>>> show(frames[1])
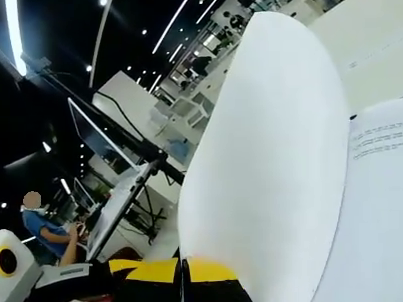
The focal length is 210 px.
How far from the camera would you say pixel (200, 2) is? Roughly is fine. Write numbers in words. four hundred ninety-one centimetres
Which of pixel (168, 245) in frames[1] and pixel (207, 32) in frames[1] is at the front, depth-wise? pixel (168, 245) in frames[1]
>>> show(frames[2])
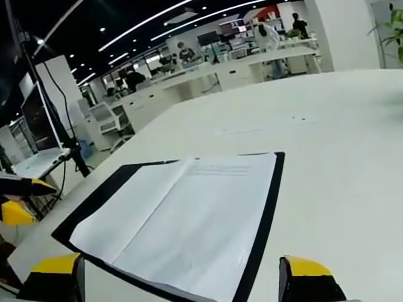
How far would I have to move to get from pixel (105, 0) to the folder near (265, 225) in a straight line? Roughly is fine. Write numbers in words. four hundred sixty-seven centimetres
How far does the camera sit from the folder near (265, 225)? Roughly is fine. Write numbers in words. twenty-six centimetres
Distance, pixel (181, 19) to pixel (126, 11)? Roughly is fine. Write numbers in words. one hundred ninety-eight centimetres
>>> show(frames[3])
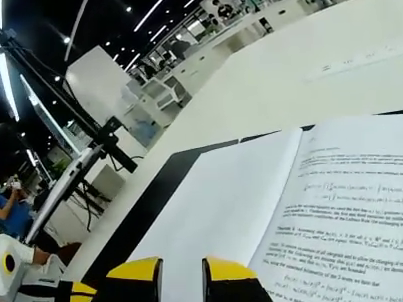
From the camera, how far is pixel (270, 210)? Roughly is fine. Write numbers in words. sixteen centimetres
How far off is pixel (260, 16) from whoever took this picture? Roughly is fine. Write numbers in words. one hundred ninety-nine centimetres
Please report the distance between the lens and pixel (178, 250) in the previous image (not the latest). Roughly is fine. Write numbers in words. twenty-six centimetres
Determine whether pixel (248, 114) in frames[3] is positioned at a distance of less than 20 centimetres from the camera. no
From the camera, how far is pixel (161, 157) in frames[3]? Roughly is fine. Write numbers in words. forty-eight centimetres
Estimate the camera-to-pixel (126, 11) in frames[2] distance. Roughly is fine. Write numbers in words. three hundred ninety-four centimetres
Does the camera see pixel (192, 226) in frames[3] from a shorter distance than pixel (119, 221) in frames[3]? yes
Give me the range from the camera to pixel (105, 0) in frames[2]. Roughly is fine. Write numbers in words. three hundred twelve centimetres
